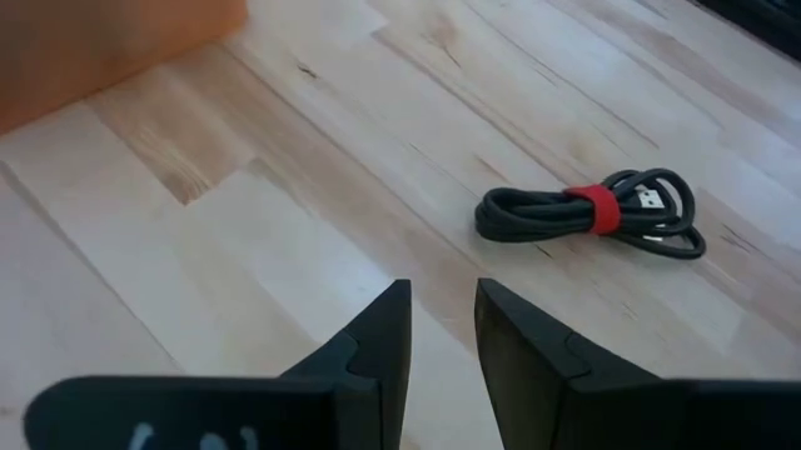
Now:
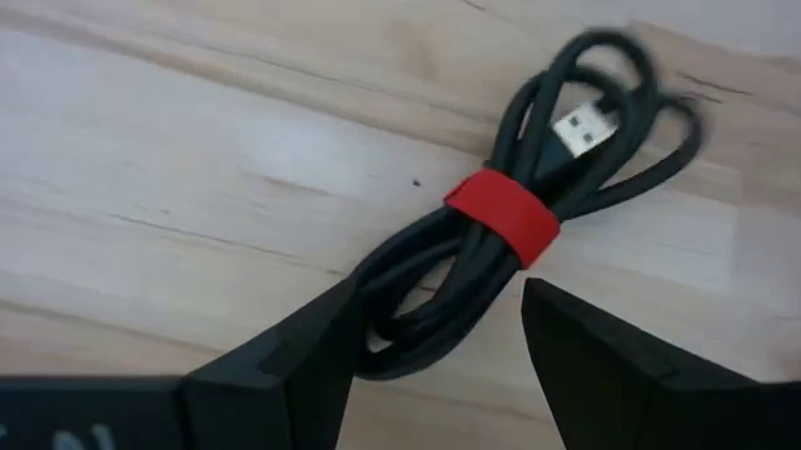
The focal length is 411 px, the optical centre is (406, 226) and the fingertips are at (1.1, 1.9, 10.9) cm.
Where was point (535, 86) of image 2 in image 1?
[629, 174]
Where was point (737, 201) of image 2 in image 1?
[746, 307]
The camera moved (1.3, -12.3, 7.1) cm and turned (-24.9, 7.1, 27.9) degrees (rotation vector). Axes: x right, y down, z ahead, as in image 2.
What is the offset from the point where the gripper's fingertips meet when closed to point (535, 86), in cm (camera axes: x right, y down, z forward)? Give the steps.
In image 1: (629, 174)
Lens distortion: small
Corrected for the turn = (629, 174) rotated by (24.9, -7.1, -27.9) degrees = (505, -127)
Parallax in y = -127 - 86 = -213 px
Pixels from centre = -127 - 226 = -353 px
Depth = (focal length * move down - pixels from centre * move ahead) / parallax = (411 * (-12.3) - (-353) * 7.1) / (-213) = (-5055.3 - (-2506.3)) / (-213) = -2549 / (-213) = 12.0 cm
Right of the camera = (x - centre x) * depth / focal length = (535 - 406) * 12.0 / 411 = 3.8 cm
Down from the camera = (y - centre y) * depth / focal length = (86 - 226) * 12.0 / 411 = -4.1 cm
Offset = (right, down, depth) - fingertips = (3.8, -4.1, 12.0) - (1.1, 1.9, 10.9) = (2.7, -6.0, 1.1) cm
Between the fingers? no
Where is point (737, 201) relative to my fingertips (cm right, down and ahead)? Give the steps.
In image 1: (746, 307)
Lens distortion: small
Corrected for the turn = (746, 307) rotated by (24.9, -7.1, -27.9) degrees = (651, -27)
Parallax in y = -27 - 201 = -228 px
Pixels from centre = -27 - 226 = -253 px
Depth = (focal length * move down - pixels from centre * move ahead) / parallax = (411 * (-12.3) - (-253) * 7.1) / (-228) = (-5055.3 - (-1796.3)) / (-228) = -3259 / (-228) = 14.3 cm
Right of the camera: about 11.7 cm
Down from the camera: about -0.9 cm
Offset = (right, down, depth) - fingertips = (11.7, -0.9, 14.3) - (1.1, 1.9, 10.9) = (10.6, -2.8, 3.4) cm
Between the fingers? no
